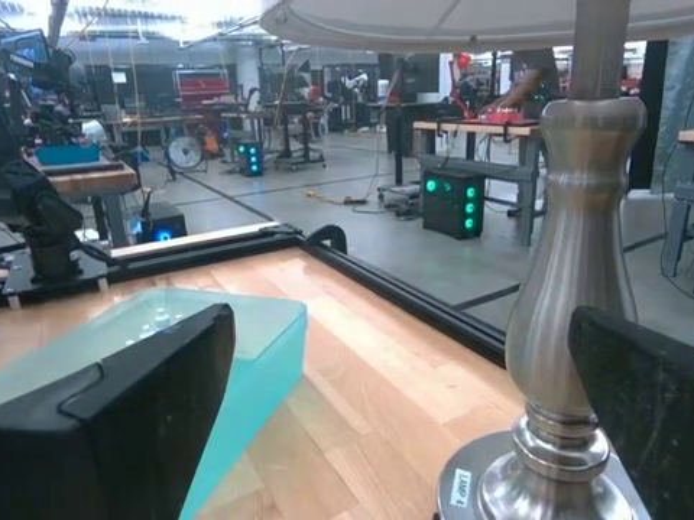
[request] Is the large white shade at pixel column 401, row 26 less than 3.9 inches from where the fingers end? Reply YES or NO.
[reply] NO
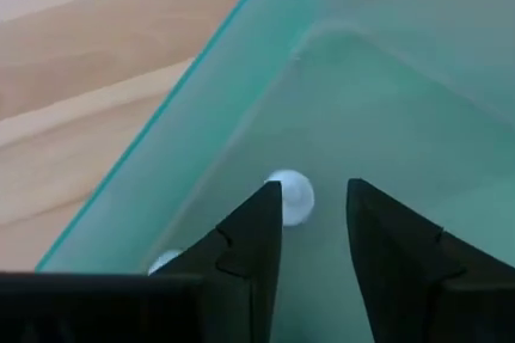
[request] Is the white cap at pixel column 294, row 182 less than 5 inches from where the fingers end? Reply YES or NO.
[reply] YES
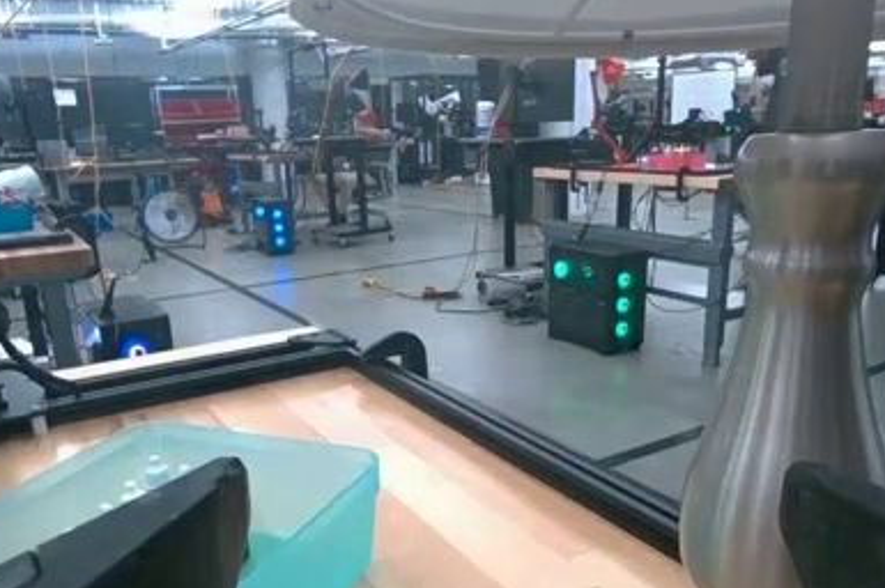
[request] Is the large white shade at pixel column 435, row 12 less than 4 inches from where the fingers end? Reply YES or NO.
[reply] NO
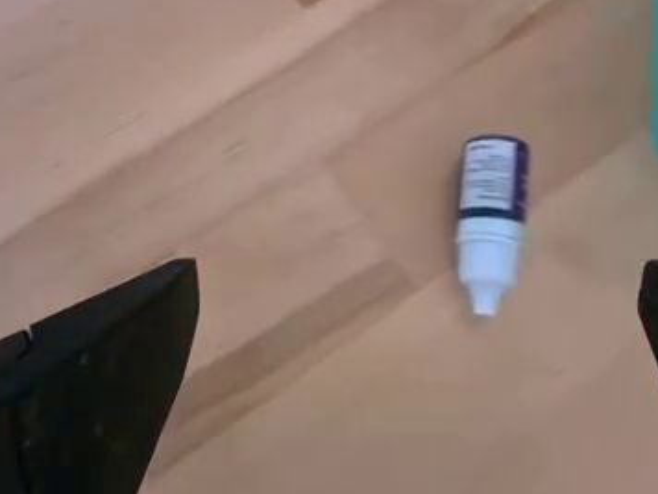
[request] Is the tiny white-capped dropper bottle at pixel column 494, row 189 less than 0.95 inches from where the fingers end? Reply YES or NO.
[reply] NO
